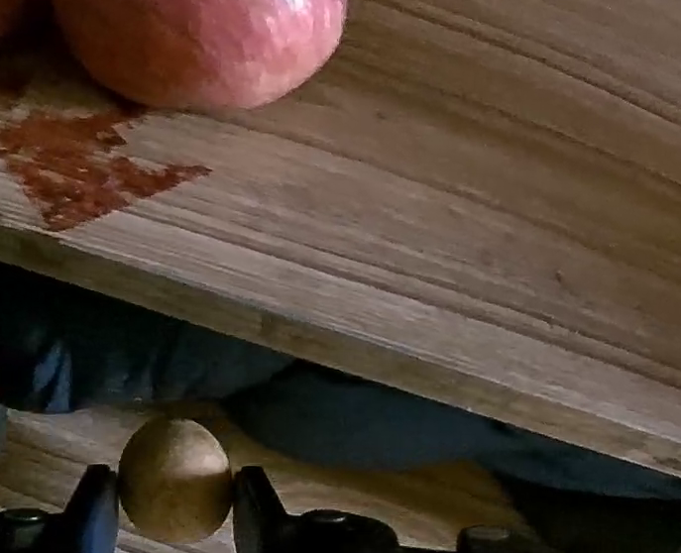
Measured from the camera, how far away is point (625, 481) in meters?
0.19

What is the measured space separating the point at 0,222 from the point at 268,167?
64mm

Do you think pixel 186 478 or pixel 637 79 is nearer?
pixel 186 478

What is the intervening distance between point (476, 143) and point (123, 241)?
10.9cm

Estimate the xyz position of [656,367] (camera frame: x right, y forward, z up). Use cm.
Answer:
(7.8, 16.8, -2.1)

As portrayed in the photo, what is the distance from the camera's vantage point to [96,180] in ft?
0.51

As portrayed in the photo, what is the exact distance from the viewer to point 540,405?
0.15 metres

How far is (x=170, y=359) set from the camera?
0.17 m

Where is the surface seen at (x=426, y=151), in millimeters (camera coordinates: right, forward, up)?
(24, 199, 34)

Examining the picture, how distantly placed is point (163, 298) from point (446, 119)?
10.5 centimetres

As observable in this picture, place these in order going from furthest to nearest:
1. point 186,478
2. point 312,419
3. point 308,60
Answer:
point 312,419, point 308,60, point 186,478

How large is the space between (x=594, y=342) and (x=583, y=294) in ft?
0.05

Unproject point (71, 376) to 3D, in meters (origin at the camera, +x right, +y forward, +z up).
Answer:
(-0.067, 0.176, -0.025)

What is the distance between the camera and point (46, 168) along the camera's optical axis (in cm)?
15.5

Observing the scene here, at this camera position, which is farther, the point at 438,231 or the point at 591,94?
the point at 591,94

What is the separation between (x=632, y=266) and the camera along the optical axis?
191 millimetres

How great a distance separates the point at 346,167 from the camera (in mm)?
183

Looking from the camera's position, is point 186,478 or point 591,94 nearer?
point 186,478

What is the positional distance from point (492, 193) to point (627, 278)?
0.141ft

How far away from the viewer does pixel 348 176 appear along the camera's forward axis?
181mm

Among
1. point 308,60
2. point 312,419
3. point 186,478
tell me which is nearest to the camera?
point 186,478

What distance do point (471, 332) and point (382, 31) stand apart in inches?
3.88

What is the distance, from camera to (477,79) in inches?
8.46
